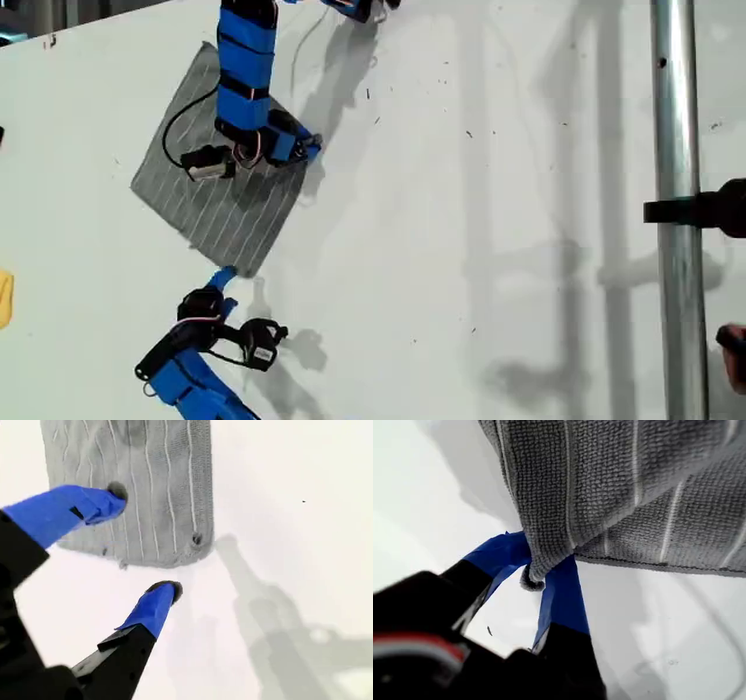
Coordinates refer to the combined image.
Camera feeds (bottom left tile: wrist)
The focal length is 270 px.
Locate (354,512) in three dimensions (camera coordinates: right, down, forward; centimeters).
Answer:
(9.3, -2.6, 15.1)

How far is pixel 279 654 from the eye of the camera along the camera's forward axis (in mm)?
196

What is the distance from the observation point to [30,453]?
0.483m

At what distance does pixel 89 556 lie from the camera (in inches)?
15.41

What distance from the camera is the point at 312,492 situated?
0.165 metres

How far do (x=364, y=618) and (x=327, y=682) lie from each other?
5.1 cm

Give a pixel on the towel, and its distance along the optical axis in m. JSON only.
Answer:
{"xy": [144, 470], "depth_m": 0.272}

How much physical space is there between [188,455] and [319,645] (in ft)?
0.571

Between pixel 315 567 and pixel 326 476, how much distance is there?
5.5cm

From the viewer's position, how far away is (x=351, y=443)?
147 mm

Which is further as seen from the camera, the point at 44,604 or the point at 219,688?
the point at 44,604

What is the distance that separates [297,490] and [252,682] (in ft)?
0.487

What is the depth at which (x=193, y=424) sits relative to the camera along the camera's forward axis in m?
0.222

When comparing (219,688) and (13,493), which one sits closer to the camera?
(219,688)

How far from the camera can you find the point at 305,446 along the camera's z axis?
16.5 cm

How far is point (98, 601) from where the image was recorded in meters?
0.392

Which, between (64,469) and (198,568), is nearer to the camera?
(198,568)

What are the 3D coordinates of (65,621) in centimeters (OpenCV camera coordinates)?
(-22.5, 11.5, 51.1)
